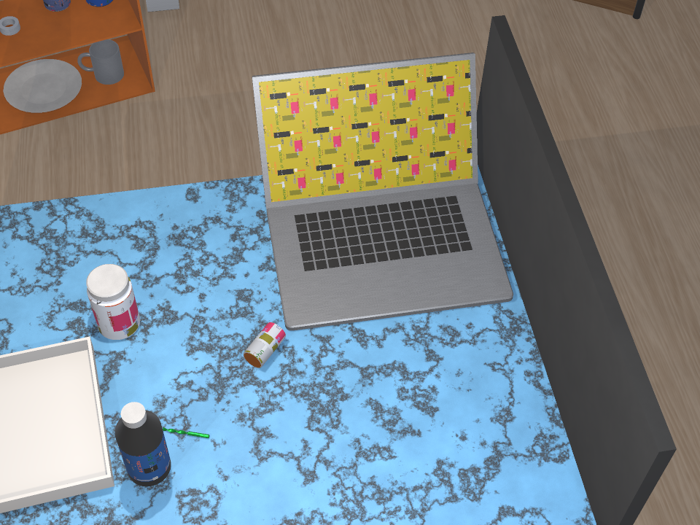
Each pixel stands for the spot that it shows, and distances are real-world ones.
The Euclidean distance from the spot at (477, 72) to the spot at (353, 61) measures 0.34m.
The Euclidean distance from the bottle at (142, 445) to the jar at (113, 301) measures 0.24m.
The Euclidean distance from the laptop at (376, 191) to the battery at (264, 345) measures 0.35m.
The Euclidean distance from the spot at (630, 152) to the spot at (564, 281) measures 1.43m.
